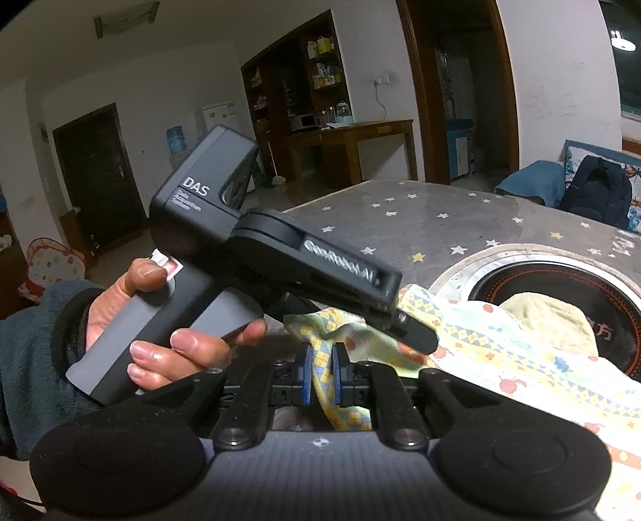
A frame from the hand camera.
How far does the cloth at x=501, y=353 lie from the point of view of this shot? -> The depth is 18.3 centimetres.
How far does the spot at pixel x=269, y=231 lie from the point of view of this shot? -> The depth is 11.9 centimetres.
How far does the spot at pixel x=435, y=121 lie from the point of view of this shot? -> The depth is 213.7 centimetres.
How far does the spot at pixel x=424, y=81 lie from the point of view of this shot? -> The depth is 189.7 centimetres.
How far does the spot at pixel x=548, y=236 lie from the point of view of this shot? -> The depth is 35.8 centimetres.
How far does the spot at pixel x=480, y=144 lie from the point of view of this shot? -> The depth is 311.4 centimetres.
